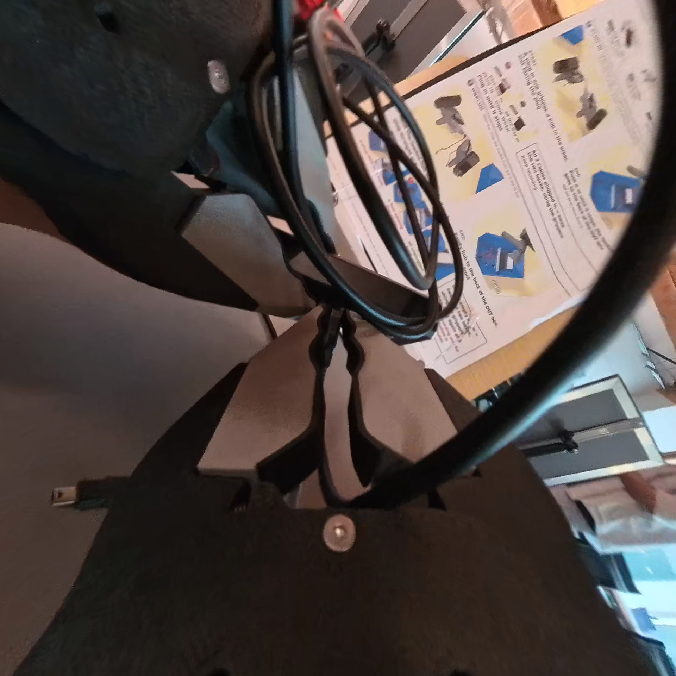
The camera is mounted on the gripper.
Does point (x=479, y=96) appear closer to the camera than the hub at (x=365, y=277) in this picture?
no
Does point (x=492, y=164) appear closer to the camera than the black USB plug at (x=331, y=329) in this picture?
no
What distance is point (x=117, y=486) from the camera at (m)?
roughly 0.134 metres
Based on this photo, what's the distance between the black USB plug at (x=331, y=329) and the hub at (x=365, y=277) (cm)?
roughly 3.7 centimetres
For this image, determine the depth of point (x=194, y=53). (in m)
roughly 0.060 metres
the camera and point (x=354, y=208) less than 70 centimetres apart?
yes
